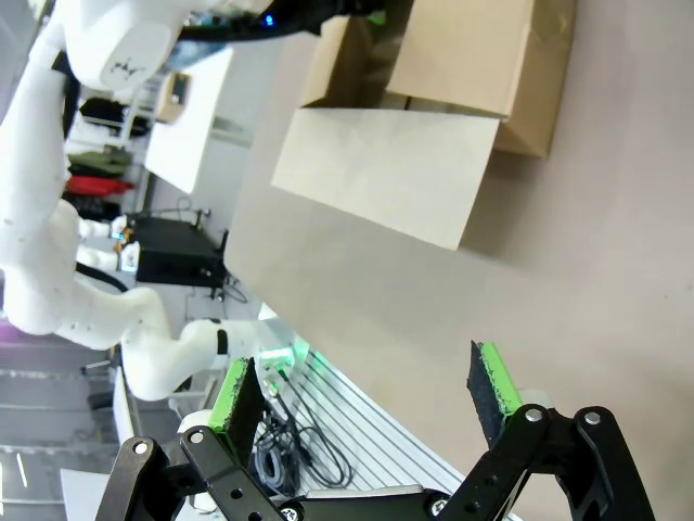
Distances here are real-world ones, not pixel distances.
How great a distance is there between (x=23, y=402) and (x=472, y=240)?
4.638 metres

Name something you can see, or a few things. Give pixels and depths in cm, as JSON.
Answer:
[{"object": "box", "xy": [434, 121], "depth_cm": 36.3}, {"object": "tabletop", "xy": [607, 250], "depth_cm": 32.2}]

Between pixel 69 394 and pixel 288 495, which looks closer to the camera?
pixel 288 495

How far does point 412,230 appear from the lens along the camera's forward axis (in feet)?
1.215

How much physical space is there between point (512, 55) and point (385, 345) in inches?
15.33

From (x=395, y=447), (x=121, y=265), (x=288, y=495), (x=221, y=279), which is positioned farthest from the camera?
(x=221, y=279)

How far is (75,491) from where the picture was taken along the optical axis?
845 mm

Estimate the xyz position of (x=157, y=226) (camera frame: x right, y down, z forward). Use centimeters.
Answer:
(-160.7, -36.0, 307.1)

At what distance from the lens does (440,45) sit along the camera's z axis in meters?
0.361

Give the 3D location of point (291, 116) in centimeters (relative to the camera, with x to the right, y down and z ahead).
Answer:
(-11.9, -31.8, 78.0)

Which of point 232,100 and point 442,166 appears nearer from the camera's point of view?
point 442,166

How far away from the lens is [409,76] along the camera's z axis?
1.290 feet

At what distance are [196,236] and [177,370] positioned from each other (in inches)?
105.83

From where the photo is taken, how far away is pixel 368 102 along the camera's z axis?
0.598 meters

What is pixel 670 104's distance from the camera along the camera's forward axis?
266 mm

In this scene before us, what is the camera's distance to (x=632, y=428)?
0.280 metres

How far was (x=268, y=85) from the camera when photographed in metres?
2.843

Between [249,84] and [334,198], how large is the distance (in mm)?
3182
